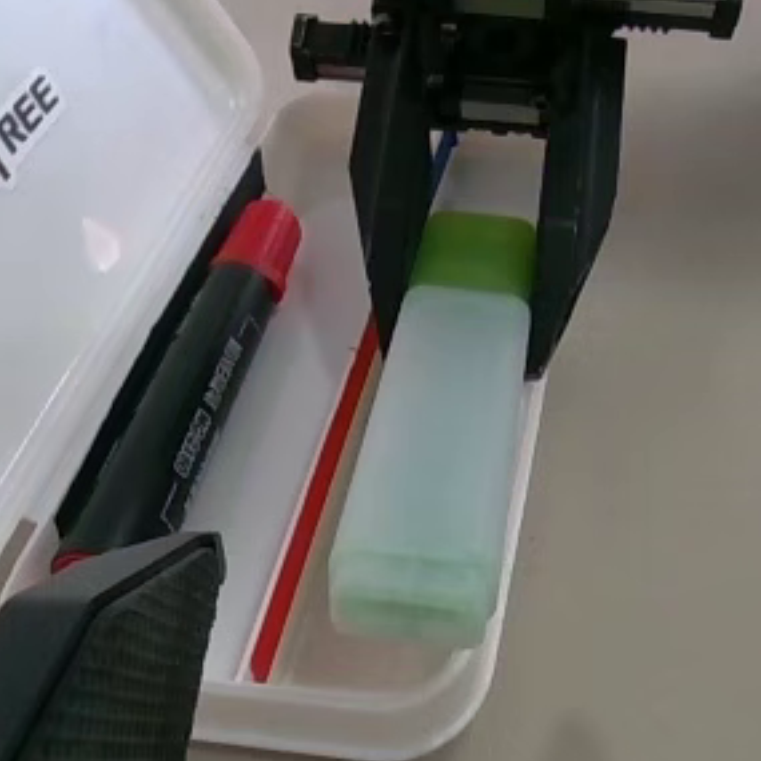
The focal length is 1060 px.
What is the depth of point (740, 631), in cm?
20.0
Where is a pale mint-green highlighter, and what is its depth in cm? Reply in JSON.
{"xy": [420, 540], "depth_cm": 17.9}
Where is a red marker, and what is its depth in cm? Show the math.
Position in the image: (148, 479)
Edge pixels: (153, 379), (226, 418)
Size in the image = sqrt((226 - 153)^2 + (418 - 379)^2) = 83 px
Real size ≈ 1.8 cm
Distance from the camera = focal length * real size / size in the image = 1060 * 1.8 / 83 = 23.0 cm
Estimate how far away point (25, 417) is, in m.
0.222
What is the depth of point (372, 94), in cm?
21.6
